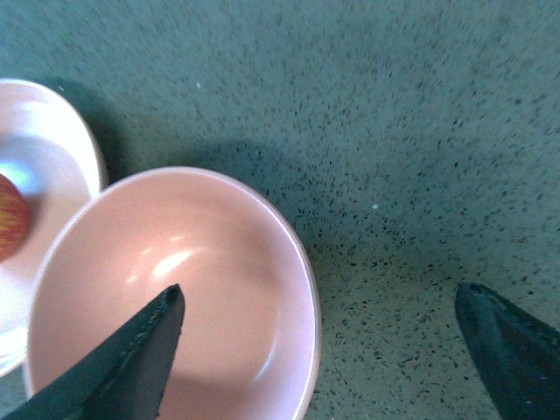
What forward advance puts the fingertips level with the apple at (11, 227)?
Around 10cm forward.

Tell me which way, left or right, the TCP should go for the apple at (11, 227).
For the apple at (11, 227), it's left.

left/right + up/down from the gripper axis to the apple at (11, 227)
Move 17cm left and 4cm down.

